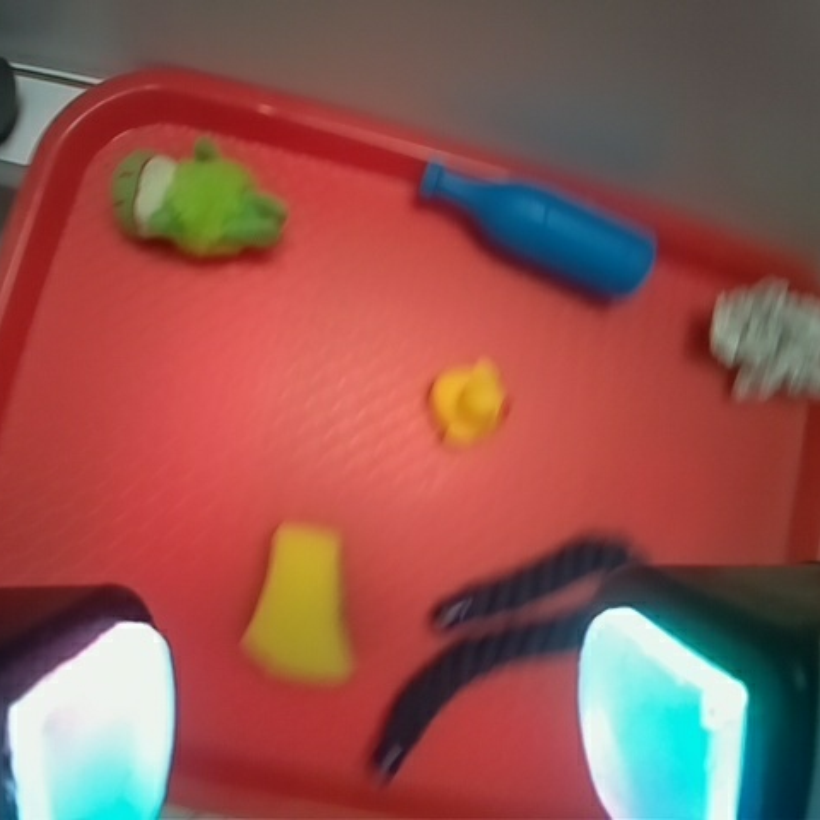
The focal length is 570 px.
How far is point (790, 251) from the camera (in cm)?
27.0
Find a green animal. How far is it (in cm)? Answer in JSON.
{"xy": [195, 200], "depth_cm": 23.1}
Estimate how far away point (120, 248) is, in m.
0.26
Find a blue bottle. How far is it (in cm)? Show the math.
Pixel: (540, 229)
Edge pixels: (423, 179), (647, 276)
Size in the image = sqrt((647 - 423)**2 + (276 - 179)**2) = 244 px
Actual size ~ 11.2 cm
Distance = focal length * actual size / size in the image = 570 * 11.2 / 244 = 26.2 cm
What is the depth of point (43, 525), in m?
0.24
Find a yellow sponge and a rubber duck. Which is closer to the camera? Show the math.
Yellow sponge: pixel (299, 600), depth ~ 22.0 cm
Rubber duck: pixel (468, 400), depth ~ 24.4 cm
Compare the depths: 22.0 < 24.4
Answer: yellow sponge
